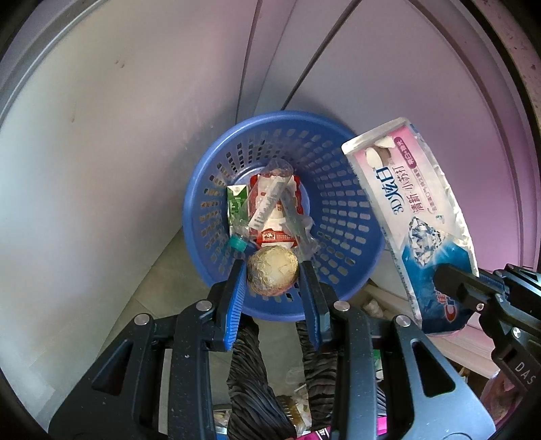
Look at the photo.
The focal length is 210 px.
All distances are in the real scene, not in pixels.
distance the spot at (338, 178) to the spot at (169, 168): 25 centimetres
spatial distance the spot at (145, 171) to the spot at (393, 69): 27 centimetres
depth at the spot at (325, 48): 17 centimetres
which farther the spot at (188, 293) vs the spot at (145, 171): The spot at (188, 293)
camera depth of the spot at (393, 69): 13 centimetres
nearest pick (the spot at (338, 178), the spot at (169, 168)): The spot at (169, 168)
camera range to the spot at (286, 307): 24 centimetres
3D dist the spot at (286, 307) to the spot at (188, 293): 48 centimetres
